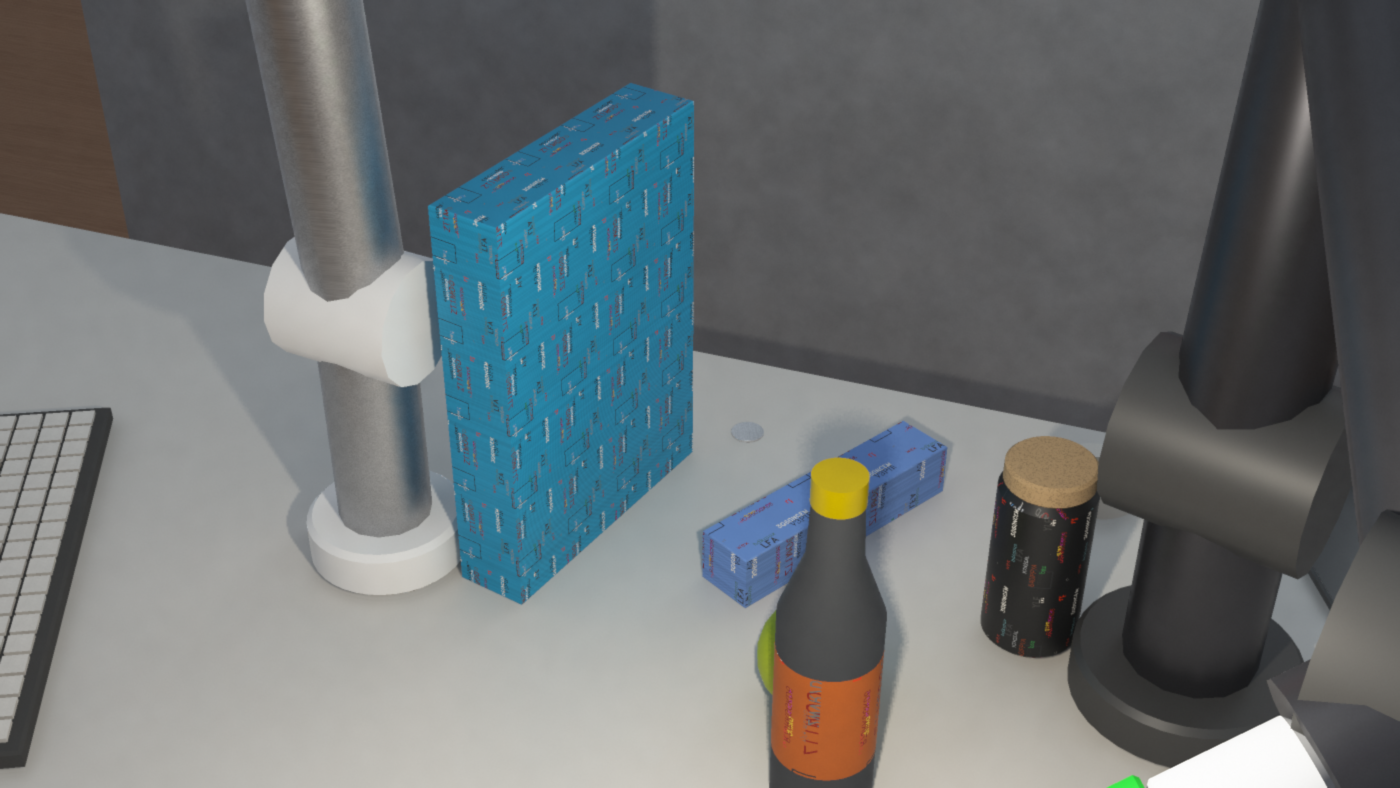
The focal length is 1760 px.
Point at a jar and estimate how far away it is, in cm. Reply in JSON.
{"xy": [1040, 546], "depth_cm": 106.5}
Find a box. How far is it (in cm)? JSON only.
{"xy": [780, 519], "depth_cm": 117.4}
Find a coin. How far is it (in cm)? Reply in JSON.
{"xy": [747, 432], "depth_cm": 132.1}
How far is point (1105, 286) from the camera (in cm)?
165.6
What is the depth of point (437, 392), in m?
1.37
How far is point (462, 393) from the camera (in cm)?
109.0
